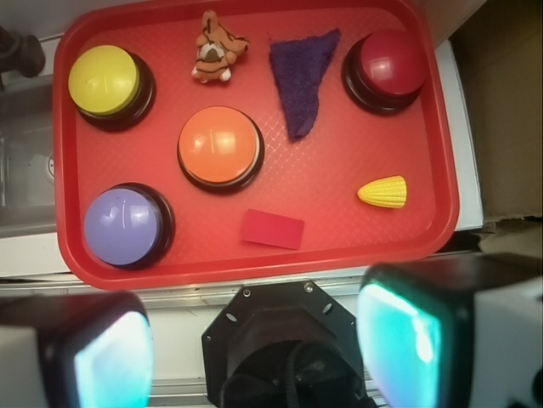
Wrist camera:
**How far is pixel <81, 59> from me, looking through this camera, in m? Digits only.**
0.27

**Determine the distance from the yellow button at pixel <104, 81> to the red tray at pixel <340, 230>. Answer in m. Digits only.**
0.28

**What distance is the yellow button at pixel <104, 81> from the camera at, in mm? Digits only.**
263

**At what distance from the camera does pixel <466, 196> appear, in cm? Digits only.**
30

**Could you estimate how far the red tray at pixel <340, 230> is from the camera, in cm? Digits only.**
29

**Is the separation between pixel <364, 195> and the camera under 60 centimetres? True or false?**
true

